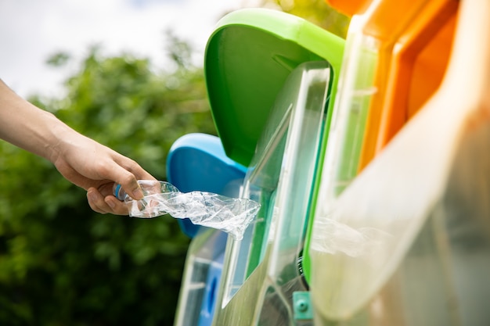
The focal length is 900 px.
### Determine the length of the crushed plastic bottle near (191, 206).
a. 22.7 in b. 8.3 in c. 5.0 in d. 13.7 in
b

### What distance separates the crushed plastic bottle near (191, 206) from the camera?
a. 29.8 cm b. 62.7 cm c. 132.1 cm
c

